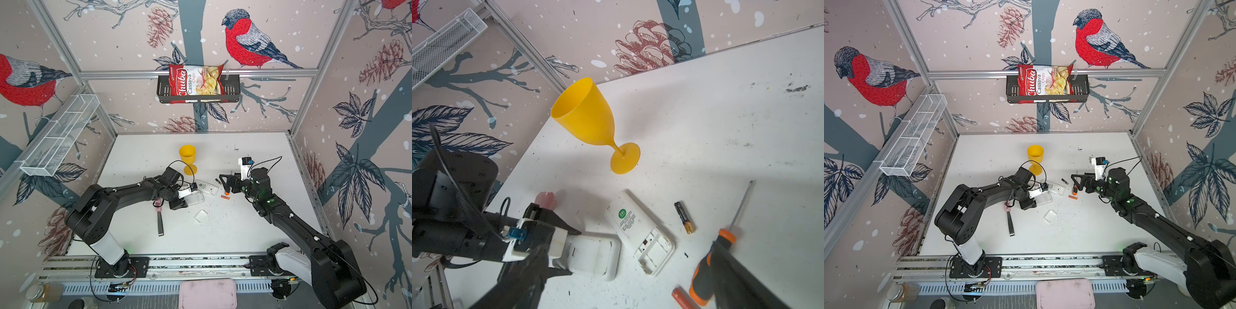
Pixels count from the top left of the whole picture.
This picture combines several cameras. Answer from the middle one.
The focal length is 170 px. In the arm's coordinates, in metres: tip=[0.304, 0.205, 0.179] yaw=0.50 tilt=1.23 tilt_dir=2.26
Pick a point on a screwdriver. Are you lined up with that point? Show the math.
Screwdriver: pixel (702, 280)
Where the gripper would land if lowered straight down: (690, 283)
Gap right in the picture ≈ 0.013 m
Gap up in the picture ≈ 0.002 m
Picture right, in the arm's axes = (cos(yaw), sin(yaw)) = (cos(0.50), sin(0.50)) = (0.878, 0.479)
Picture up, in the arm's axes = (-sin(yaw), cos(yaw)) = (-0.479, 0.878)
Move = gap right × picture right + gap up × picture up = 0.013 × (0.878, 0.479) + 0.002 × (-0.479, 0.878) = (0.010, 0.008) m
Goal = tip + move = (0.304, 0.205) + (0.010, 0.008) = (0.314, 0.213) m
Distance to move = √(0.010² + 0.008²) = 0.013 m
Lined up (within 0.02 m)? 0.013 < 0.02, so yes
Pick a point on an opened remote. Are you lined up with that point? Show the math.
Opened remote: pixel (641, 234)
Where the gripper would land if lowered straight down: (690, 283)
Gap right in the picture ≈ -0.059 m
Gap up in the picture ≈ 0.059 m
Picture right, in the arm's axes = (cos(yaw), sin(yaw)) = (cos(0.50), sin(0.50)) = (0.878, 0.479)
Picture up, in the arm's axes = (-sin(yaw), cos(yaw)) = (-0.479, 0.878)
Move = gap right × picture right + gap up × picture up = -0.059 × (0.878, 0.479) + 0.059 × (-0.479, 0.878) = (-0.080, 0.024) m
Goal = tip + move = (0.304, 0.205) + (-0.080, 0.024) = (0.224, 0.229) m
Distance to move = √((-0.080)² + 0.024²) = 0.084 m
Lined up (within 0.02 m)? 0.084 ≥ 0.02, so no
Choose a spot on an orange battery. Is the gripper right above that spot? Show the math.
Orange battery: pixel (683, 299)
Where the gripper would land if lowered straight down: (690, 283)
Gap right in the picture ≈ -0.015 m
Gap up in the picture ≈ -0.011 m
Picture right, in the arm's axes = (cos(yaw), sin(yaw)) = (cos(0.50), sin(0.50)) = (0.878, 0.479)
Picture up, in the arm's axes = (-sin(yaw), cos(yaw)) = (-0.479, 0.878)
Move = gap right × picture right + gap up × picture up = -0.015 × (0.878, 0.479) + (-0.011) × (-0.479, 0.878) = (-0.008, -0.017) m
Goal = tip + move = (0.304, 0.205) + (-0.008, -0.017) = (0.296, 0.188) m
Distance to move = √((-0.008)² + (-0.017)²) = 0.019 m
Lined up (within 0.02 m)? 0.019 < 0.02, so yes
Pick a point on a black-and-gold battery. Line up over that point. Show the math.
Black-and-gold battery: pixel (684, 218)
Where the gripper would land if lowered straight down: (690, 283)
Gap right in the picture ≈ 0.005 m, after correcting for the viewing angle (in raw pixels, the point is left of the landing spot)
Gap up in the picture ≈ 0.071 m
Picture right, in the arm's axes = (cos(yaw), sin(yaw)) = (cos(0.50), sin(0.50)) = (0.878, 0.479)
Picture up, in the arm's axes = (-sin(yaw), cos(yaw)) = (-0.479, 0.878)
Move = gap right × picture right + gap up × picture up = 0.005 × (0.878, 0.479) + 0.071 × (-0.479, 0.878) = (-0.030, 0.065) m
Goal = tip + move = (0.304, 0.205) + (-0.030, 0.065) = (0.274, 0.270) m
Distance to move = √((-0.030)² + 0.065²) = 0.072 m
Lined up before the move (within 0.02 m)? 0.072 ≥ 0.02, so no
